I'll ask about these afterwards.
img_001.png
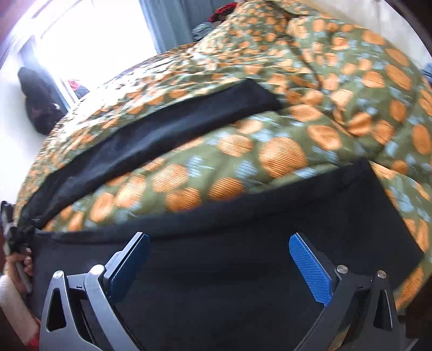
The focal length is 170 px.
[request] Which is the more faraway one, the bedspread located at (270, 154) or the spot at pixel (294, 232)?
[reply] the bedspread located at (270, 154)
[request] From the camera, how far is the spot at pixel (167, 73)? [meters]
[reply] 0.529m
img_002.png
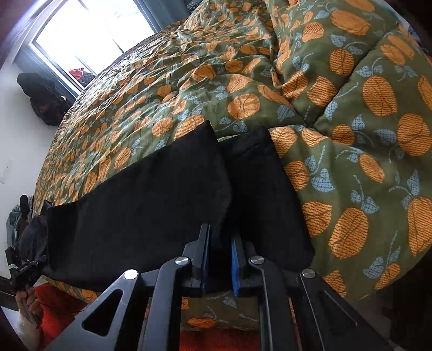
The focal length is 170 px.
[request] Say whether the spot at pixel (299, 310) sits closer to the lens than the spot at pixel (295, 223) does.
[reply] yes
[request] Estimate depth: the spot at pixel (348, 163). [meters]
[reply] 0.105m
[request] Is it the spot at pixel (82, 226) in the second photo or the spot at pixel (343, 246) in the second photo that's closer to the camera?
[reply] the spot at pixel (343, 246) in the second photo
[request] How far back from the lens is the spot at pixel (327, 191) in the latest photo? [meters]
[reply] 0.106m
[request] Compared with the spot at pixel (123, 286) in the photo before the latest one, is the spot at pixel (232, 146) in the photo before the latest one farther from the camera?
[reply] yes
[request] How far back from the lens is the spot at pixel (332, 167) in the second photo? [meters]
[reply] 0.109m
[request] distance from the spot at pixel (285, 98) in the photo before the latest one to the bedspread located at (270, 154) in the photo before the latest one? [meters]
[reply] 0.150m
